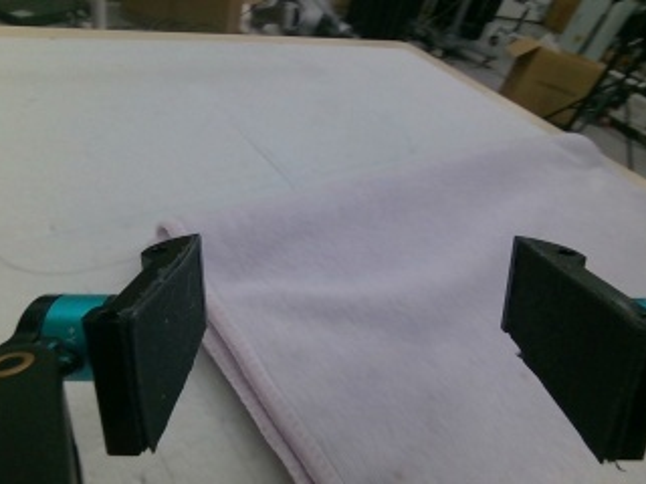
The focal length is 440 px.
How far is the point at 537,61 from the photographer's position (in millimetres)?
2445

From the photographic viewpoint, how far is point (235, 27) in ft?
7.196

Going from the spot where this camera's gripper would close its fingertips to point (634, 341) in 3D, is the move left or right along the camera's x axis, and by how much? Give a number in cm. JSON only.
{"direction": "right", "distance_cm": 3.9}

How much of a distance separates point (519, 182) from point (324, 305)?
0.736 ft

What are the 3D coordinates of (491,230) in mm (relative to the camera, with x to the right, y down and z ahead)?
(104, -7, 273)

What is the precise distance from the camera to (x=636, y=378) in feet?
0.214

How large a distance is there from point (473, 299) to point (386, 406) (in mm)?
84

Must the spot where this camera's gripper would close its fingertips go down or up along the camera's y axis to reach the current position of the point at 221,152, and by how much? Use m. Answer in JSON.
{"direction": "up", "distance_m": 0.060}

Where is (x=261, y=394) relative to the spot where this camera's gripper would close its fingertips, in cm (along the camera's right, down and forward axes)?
(-2.8, 4.4, 3.3)

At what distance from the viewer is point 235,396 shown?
5.75 inches

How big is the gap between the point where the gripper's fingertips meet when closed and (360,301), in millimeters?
85

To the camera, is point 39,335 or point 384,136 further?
point 384,136

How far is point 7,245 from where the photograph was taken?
165 millimetres

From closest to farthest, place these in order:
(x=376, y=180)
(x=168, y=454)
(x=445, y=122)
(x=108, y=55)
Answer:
1. (x=168, y=454)
2. (x=376, y=180)
3. (x=108, y=55)
4. (x=445, y=122)

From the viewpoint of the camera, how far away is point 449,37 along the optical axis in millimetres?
3407

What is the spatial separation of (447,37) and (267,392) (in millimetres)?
3767

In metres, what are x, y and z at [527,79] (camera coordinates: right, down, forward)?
(1.164, -0.925, 2.506)

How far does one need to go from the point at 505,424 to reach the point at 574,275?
0.362ft

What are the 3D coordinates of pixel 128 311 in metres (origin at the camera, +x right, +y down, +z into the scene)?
(-0.030, 0.011, 0.066)

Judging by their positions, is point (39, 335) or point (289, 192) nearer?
point (39, 335)

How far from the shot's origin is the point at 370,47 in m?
0.512

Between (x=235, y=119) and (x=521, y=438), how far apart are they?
0.239m

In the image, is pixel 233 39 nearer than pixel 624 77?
Yes

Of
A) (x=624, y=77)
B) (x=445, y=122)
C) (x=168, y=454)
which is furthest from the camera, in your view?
(x=624, y=77)

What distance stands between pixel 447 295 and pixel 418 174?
11.2cm

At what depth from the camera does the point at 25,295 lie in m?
0.151

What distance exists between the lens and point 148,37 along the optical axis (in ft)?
1.168
